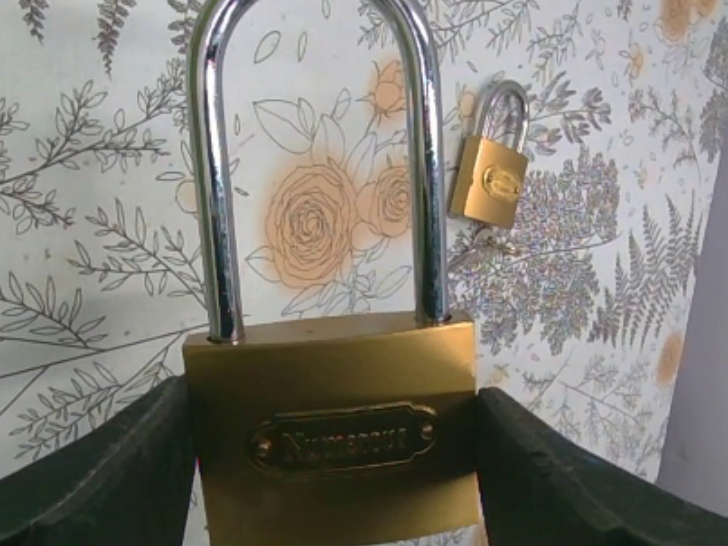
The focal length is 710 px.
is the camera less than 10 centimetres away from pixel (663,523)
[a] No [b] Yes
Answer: [b]
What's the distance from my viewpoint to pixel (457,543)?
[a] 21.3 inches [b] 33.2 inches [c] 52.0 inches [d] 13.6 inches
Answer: [d]
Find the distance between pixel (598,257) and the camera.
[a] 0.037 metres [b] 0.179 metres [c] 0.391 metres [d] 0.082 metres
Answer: [c]
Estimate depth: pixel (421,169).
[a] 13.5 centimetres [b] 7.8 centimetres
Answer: [a]
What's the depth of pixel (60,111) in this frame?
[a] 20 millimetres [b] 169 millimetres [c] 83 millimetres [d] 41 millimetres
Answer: [b]
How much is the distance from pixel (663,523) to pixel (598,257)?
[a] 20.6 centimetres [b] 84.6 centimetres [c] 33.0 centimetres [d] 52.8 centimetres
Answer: [c]
